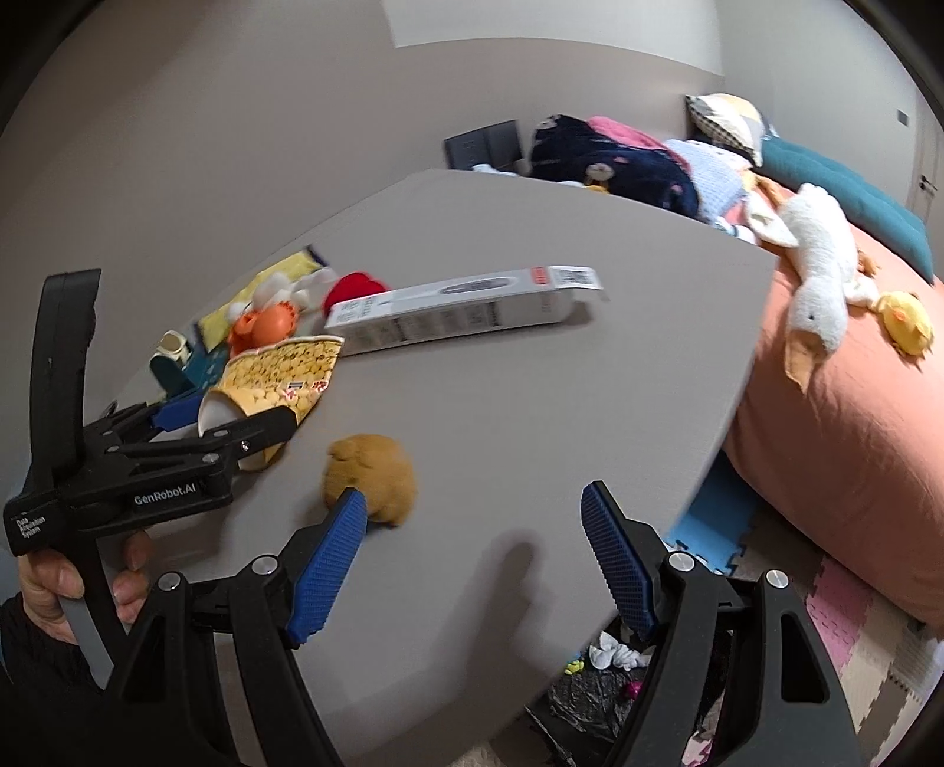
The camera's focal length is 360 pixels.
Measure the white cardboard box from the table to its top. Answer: 27 millimeters
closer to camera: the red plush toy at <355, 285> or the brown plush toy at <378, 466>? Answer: the brown plush toy
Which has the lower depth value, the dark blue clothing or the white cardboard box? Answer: the white cardboard box
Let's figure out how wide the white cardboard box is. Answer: 34 millimeters
